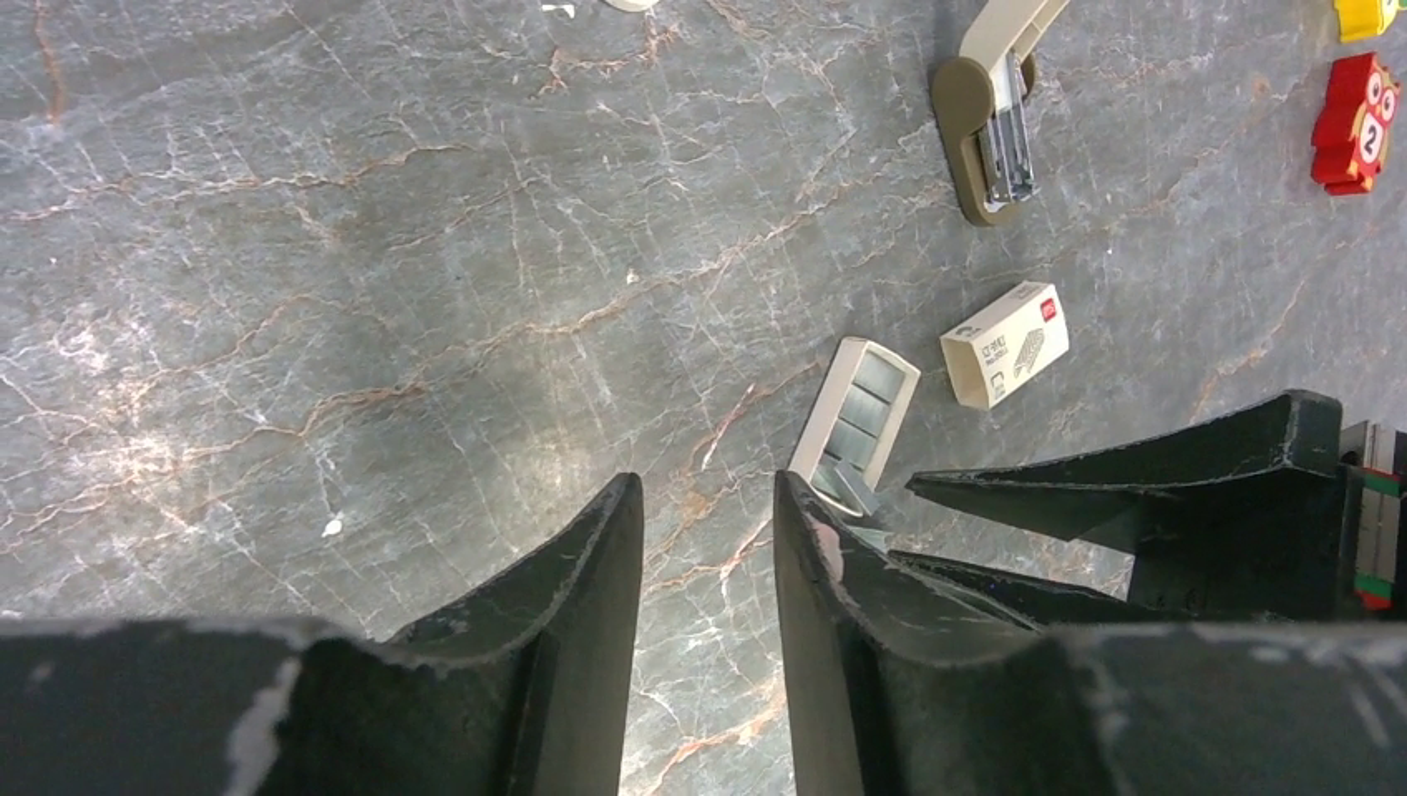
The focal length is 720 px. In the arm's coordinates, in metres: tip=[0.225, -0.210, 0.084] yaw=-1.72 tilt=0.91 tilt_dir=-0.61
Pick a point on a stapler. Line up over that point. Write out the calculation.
Stapler: pixel (991, 103)
Spot straight below the gripper: (583, 441)
Offset right in the image ≈ 0.140 m
Offset up in the image ≈ 0.111 m
Image right, in the arm's axes = (cos(yaw), sin(yaw)) = (cos(-1.72), sin(-1.72)) = (-0.149, -0.989)
Image up, in the arm's axes = (-sin(yaw), cos(yaw)) = (0.989, -0.149)
Move = offset right × image right + offset up × image up = 0.140 × (-0.149, -0.989) + 0.111 × (0.989, -0.149) = (0.089, -0.155) m
Goal = tip + move = (0.225, -0.210) + (0.089, -0.155) = (0.314, -0.365) m
Distance to move = √(0.089² + (-0.155)²) = 0.179 m
Already lined up (within 0.02 m)? 0.179 ≥ 0.02, so no
